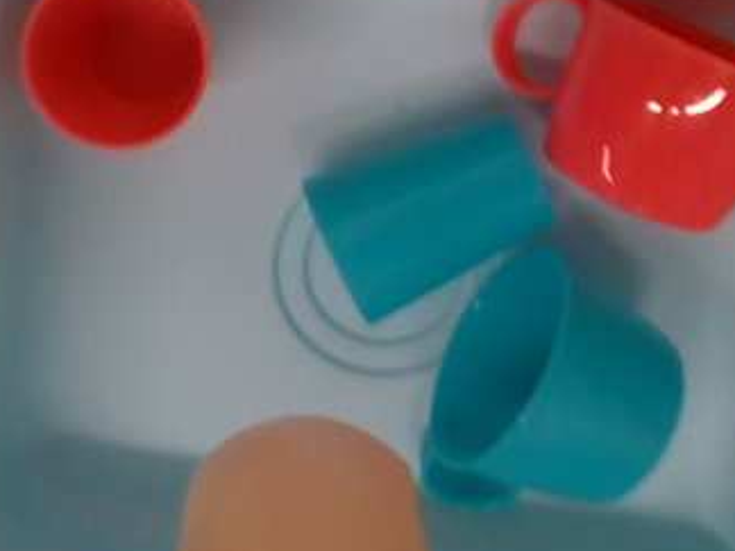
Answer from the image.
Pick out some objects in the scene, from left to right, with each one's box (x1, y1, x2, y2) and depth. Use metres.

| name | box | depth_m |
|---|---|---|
| teal cup | [304, 113, 554, 322] | 0.327 |
| teal cup | [422, 249, 685, 508] | 0.306 |

